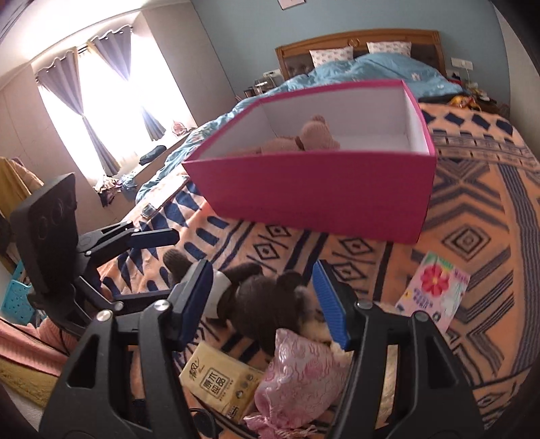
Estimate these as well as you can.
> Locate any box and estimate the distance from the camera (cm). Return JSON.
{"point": [320, 194], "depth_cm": 18.7}
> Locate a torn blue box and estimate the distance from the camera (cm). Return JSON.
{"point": null, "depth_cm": null}
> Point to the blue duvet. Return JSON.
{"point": [371, 71]}
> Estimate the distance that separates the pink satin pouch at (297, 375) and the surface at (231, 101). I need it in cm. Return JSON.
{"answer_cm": 310.8}
